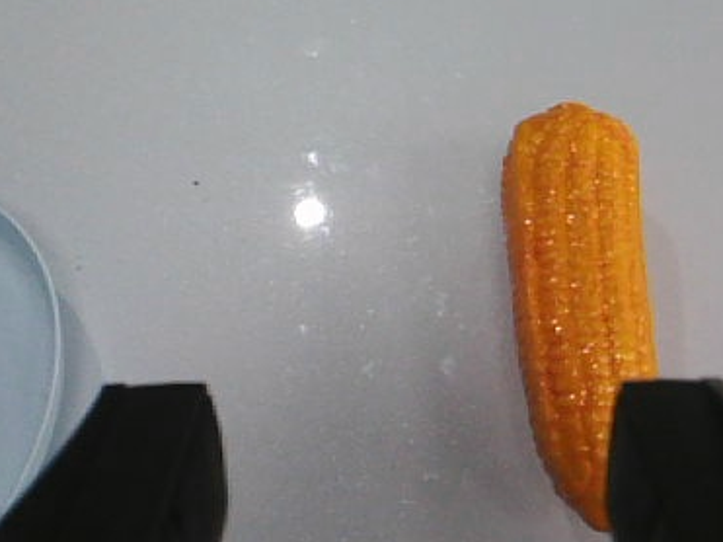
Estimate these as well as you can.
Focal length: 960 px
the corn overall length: 5 inches.
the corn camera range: 12 inches.
